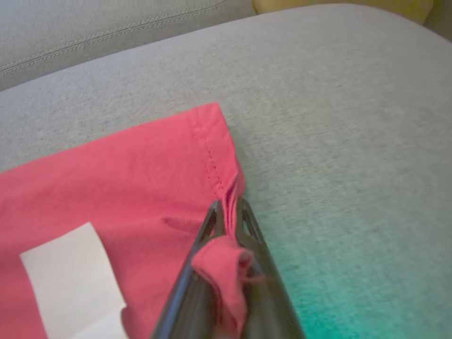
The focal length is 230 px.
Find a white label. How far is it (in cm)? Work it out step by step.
Location: (71, 278)
Edge pixels: (37, 305), (115, 278)
Span in pixels = √((115 − 37)² + (305 − 278)²) = 83 px
Physical span ≈ 3.5 cm
Distance = focal length × physical span ÷ span in pixels = 230 × 3.5 ÷ 83 = 9.7 cm
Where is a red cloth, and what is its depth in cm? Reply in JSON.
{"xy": [90, 188], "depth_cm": 11.7}
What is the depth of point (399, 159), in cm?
12.0
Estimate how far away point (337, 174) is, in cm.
11.8
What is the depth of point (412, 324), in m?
0.083
